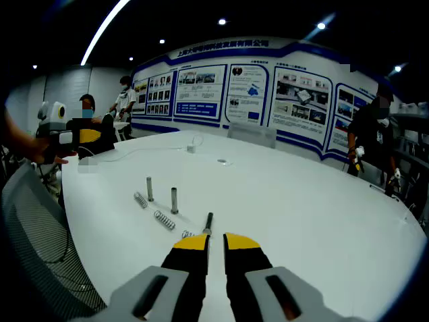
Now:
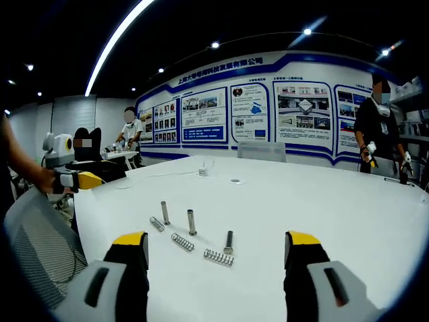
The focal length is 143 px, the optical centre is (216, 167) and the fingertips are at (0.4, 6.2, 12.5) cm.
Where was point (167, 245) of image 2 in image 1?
[149, 222]
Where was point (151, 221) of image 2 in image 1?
[135, 197]
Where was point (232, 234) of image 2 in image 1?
[212, 216]
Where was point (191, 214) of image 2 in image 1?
[175, 192]
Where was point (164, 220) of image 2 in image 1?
[148, 196]
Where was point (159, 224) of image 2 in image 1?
[143, 200]
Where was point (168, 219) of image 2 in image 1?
[152, 196]
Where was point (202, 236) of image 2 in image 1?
[183, 215]
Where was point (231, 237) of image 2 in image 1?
[211, 219]
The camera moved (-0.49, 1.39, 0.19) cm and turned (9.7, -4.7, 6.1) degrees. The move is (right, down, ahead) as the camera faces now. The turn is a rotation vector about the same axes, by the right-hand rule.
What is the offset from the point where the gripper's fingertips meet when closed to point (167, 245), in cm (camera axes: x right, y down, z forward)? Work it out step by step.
Match in image 1: (149, 222)
Lens distortion: too large to triangulate
Depth by eye: about 23.5 cm
Right of the camera: about -9.5 cm
Down from the camera: about 15.1 cm
From the fingertips = (right, down, depth) - fingertips = (-9.5, 15.1, 23.5) - (0.4, 6.2, 12.5) = (-9.9, 8.9, 11.0) cm
Between the fingers? no
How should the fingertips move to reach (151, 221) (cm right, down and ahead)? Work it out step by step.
Match in image 1: (135, 197)
Lens distortion: too large to triangulate
Depth by eye: about 29.6 cm
Right of the camera: about -15.6 cm
Down from the camera: about 12.9 cm
From the fingertips = (right, down, depth) - fingertips = (-15.6, 12.9, 29.6) - (0.4, 6.2, 12.5) = (-16.0, 6.7, 17.1) cm
Between the fingers? no
